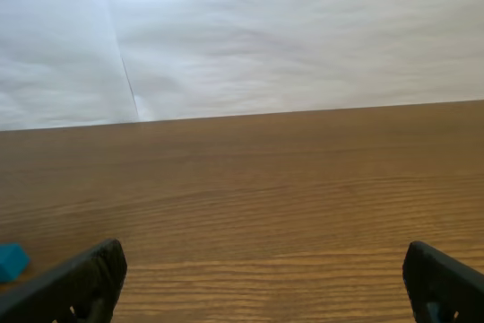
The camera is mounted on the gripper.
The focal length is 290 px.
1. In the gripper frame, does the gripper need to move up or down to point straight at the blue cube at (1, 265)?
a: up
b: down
b
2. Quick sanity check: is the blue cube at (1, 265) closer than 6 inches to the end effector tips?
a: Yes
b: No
b
